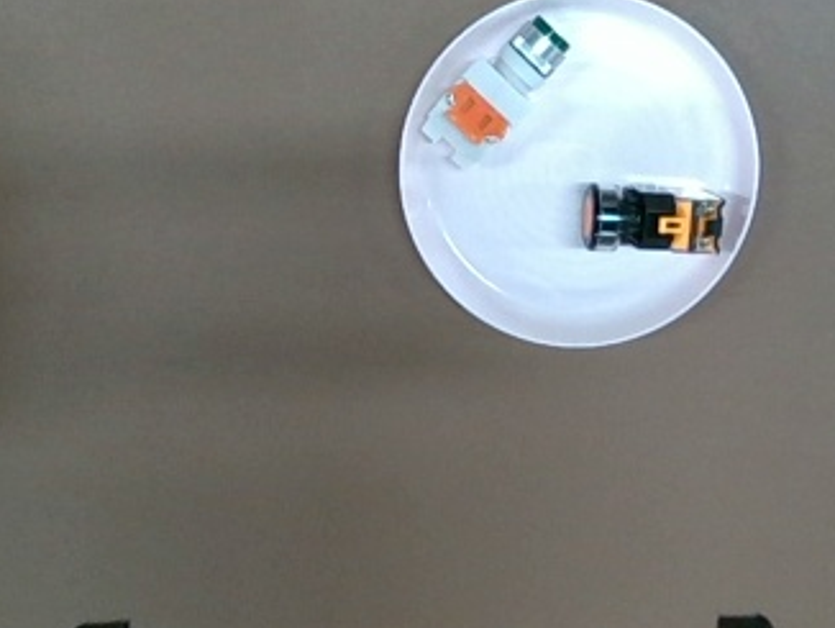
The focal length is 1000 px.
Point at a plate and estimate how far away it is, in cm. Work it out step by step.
Location: (646, 106)
Opposite edges: (400, 169), (759, 169)
Size in pixels = 759 - 400 = 359 px
Physical size ≈ 18.6 cm
Depth = focal length · physical size / size in pixels = 1000 · 18.6 / 359 = 51.8 cm
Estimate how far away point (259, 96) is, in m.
0.532
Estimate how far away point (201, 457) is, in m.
0.578
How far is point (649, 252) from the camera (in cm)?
53.2
